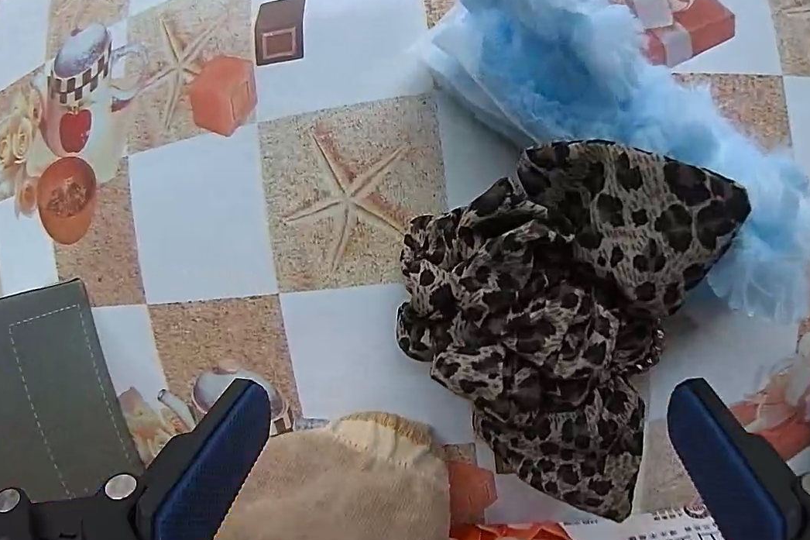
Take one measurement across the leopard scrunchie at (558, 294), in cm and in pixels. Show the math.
Actual size ≈ 8.6 cm
Opposite edges: (403, 237), (664, 347)
Size in the image = √((664 - 403)² + (347 - 237)²) = 283 px
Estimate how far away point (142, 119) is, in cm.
15.8
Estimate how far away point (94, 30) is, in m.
0.153
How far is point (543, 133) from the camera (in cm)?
11.8
